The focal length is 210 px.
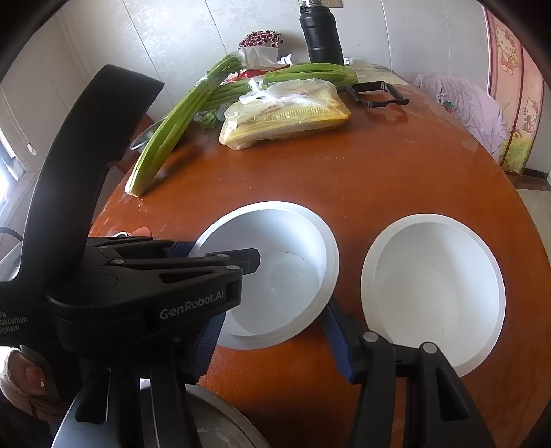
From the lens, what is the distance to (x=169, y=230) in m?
0.264

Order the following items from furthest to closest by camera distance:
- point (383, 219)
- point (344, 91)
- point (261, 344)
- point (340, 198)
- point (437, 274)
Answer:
point (344, 91) > point (340, 198) > point (383, 219) > point (437, 274) > point (261, 344)

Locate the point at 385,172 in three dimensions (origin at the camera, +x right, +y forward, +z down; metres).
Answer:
(0.137, 0.221, -0.083)

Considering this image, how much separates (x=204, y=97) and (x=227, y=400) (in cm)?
51.0

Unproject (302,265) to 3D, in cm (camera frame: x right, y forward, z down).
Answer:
(2.2, 16.2, 1.9)

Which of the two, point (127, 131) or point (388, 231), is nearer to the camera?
point (127, 131)

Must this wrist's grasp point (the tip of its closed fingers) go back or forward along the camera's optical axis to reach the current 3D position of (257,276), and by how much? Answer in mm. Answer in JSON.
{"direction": "forward", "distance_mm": 37}

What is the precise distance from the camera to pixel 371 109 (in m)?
0.324

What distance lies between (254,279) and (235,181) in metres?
0.167

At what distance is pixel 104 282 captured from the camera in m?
0.051

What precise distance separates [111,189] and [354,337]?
1.420m

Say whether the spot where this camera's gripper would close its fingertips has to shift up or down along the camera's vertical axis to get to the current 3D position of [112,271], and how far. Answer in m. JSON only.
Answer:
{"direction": "up", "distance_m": 0.025}

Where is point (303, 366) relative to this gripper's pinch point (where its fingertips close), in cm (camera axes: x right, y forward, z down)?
(2.1, 0.7, 5.6)

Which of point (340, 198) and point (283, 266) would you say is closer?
point (283, 266)

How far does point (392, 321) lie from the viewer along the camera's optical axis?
0.129m

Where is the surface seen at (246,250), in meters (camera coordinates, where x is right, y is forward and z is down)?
(-0.020, 0.153, 0.007)

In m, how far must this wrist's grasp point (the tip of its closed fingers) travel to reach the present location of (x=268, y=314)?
0.022

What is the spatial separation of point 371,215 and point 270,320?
140 millimetres

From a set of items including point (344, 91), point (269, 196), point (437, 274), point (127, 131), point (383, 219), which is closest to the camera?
point (127, 131)

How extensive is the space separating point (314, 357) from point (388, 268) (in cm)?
8.4

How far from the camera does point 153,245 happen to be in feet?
0.447

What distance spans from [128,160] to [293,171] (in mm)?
1041

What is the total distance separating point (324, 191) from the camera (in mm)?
228

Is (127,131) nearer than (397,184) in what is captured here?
Yes

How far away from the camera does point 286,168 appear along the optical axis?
0.269m

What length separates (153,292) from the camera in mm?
56

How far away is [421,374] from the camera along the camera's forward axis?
0.050m
